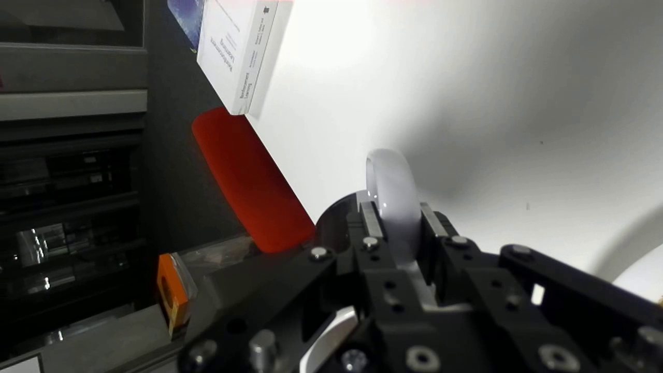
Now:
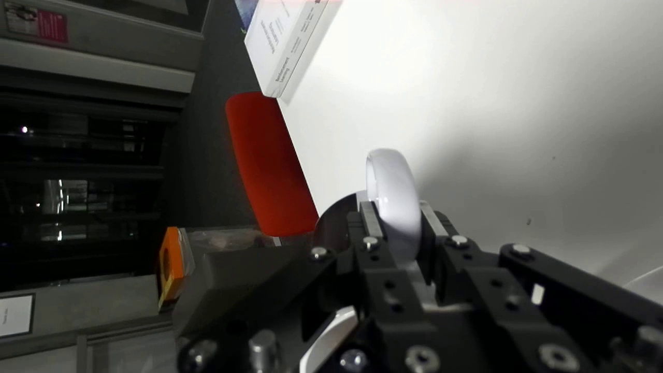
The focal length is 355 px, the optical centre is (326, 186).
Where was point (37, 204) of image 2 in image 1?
[15, 258]
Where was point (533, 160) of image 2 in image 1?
[521, 146]
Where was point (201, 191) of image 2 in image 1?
[183, 208]
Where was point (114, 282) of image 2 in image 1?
[118, 320]
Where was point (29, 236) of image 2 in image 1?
[15, 292]
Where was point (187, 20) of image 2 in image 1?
[125, 36]
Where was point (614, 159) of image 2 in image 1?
[600, 136]
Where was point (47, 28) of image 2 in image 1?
out of view
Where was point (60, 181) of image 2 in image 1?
[33, 230]
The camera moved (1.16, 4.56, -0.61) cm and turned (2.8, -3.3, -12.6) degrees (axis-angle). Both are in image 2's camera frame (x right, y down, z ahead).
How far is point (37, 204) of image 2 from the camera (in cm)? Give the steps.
Match in image 1: (15, 258)
Lens distortion: small
Corrected for the turn = (15, 258) rotated by (-2.8, 3.3, 12.6) degrees = (38, 207)
Disparity in y = 207 - 204 = 3 px, too small to triangulate
Depth by eye ≈ 507.1 cm
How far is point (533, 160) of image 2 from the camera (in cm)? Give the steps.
Match in image 1: (521, 146)
Lens distortion: small
Corrected for the turn = (521, 146) rotated by (-2.8, 3.3, 12.6) degrees = (550, 209)
Disparity in y = 209 - 160 = 49 px
Pixels from centre = 209 - 186 = 23 px
Depth = (focal length * move down - pixels from centre * move ahead) / disparity = (355 * 4.56 - 23 * (-0.61)) / 49 = (1618.8 - (-14.03)) / 49 = 1632.83 / 49 = 33.3 cm
